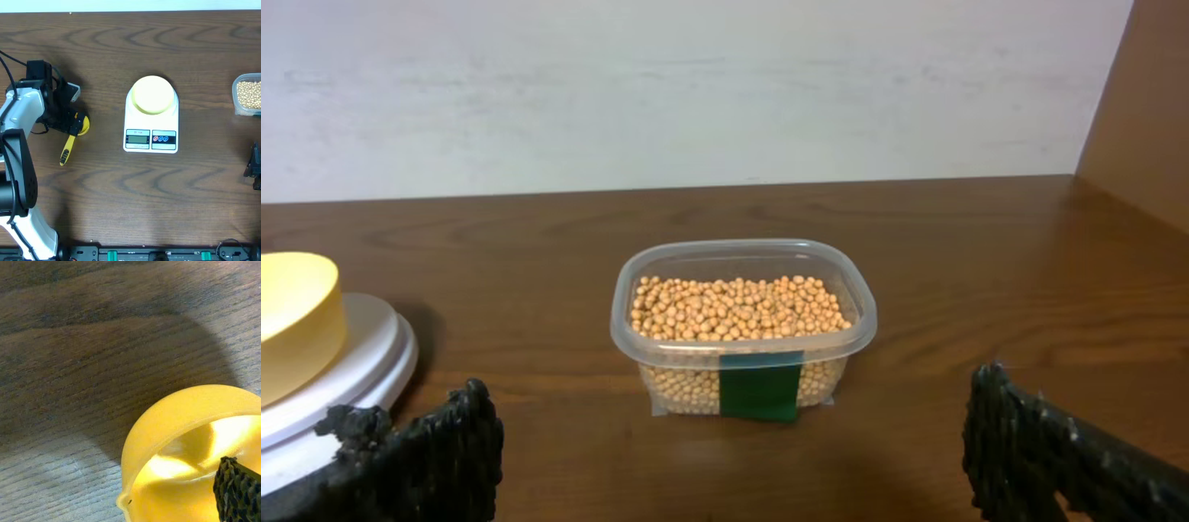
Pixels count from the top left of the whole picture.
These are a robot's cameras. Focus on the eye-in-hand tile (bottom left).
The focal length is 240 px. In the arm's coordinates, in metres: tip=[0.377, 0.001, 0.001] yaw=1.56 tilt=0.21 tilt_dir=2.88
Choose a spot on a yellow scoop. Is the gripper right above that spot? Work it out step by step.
Yellow scoop: at (220, 445)
Spot straight below the gripper: (103, 461)
Gap right in the picture ≈ 0.051 m
Gap up in the picture ≈ 0.009 m
Picture right, in the arm's axes = (cos(yaw), sin(yaw)) = (cos(1.56), sin(1.56)) = (0.011, 1.000)
Picture up, in the arm's axes = (-sin(yaw), cos(yaw)) = (-1.000, 0.011)
Move = gap right × picture right + gap up × picture up = 0.051 × (0.011, 1.000) + 0.009 × (-1.000, 0.011) = (-0.008, 0.051) m
New position = tip + move = (0.377, 0.001) + (-0.008, 0.051) = (0.369, 0.052) m
Distance to move = √((-0.008)² + 0.051²) = 0.052 m
Lined up (within 0.02 m)? 0.052 ≥ 0.02, so no
